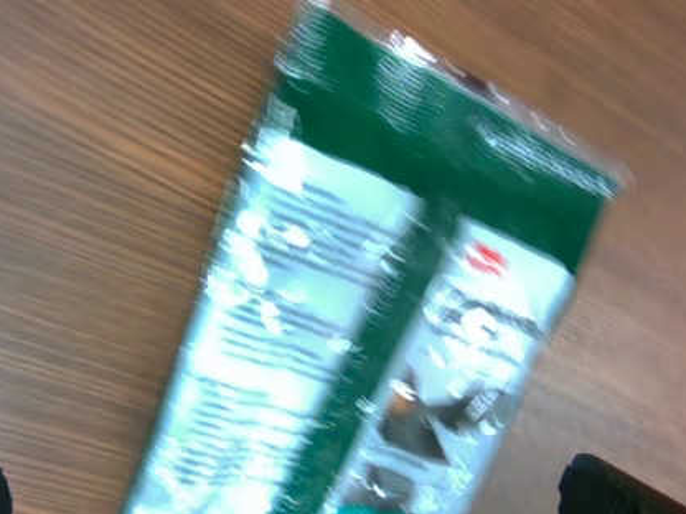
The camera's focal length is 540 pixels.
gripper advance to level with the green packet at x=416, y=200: 10.4 cm
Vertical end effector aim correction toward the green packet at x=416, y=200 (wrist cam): Up
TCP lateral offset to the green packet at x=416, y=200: Right by 4.3 cm
